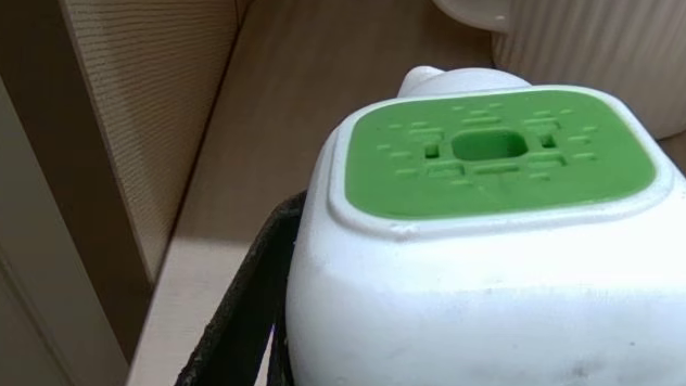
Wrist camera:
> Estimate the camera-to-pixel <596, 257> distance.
~0.064 m
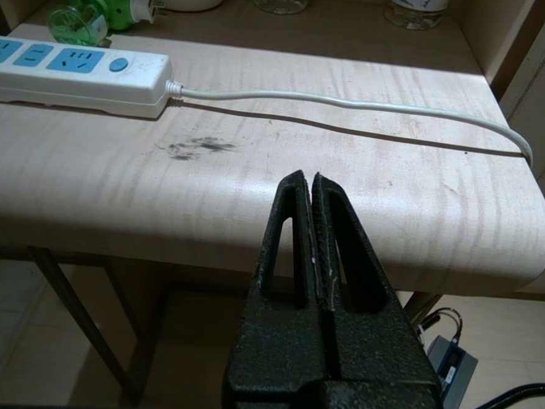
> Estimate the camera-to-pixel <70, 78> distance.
~0.296 m
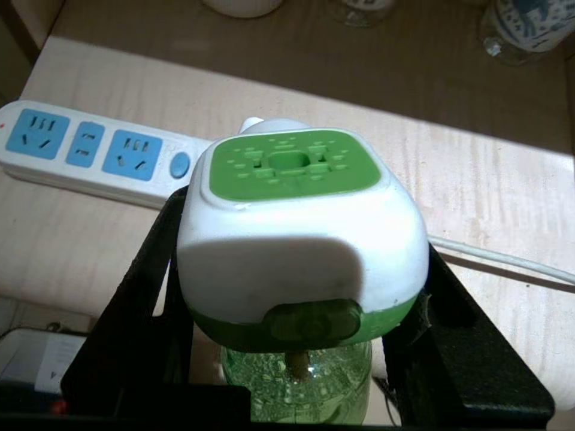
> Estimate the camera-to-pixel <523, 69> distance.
~0.403 m
